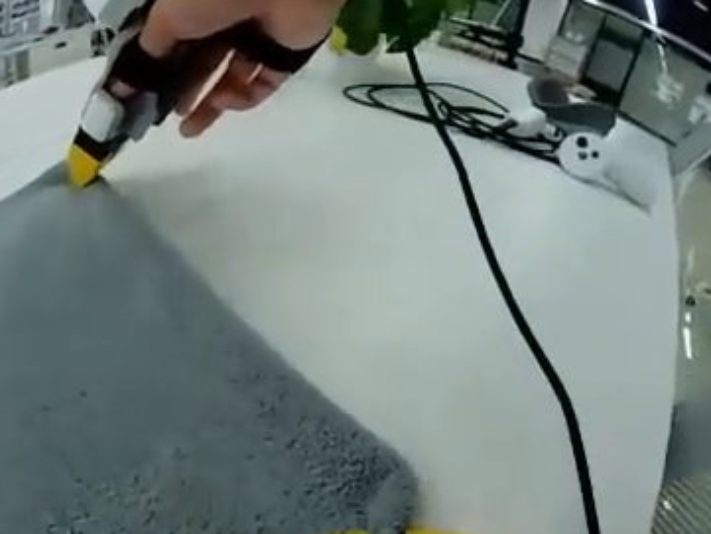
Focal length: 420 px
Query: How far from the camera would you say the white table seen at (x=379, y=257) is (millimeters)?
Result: 238
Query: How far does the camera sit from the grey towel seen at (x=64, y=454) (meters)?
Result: 0.112
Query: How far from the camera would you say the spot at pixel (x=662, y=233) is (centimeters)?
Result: 39.4
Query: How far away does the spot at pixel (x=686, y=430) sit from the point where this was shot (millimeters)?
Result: 161
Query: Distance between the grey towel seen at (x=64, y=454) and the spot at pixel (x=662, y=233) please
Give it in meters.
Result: 0.552
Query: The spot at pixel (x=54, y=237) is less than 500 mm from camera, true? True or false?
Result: true
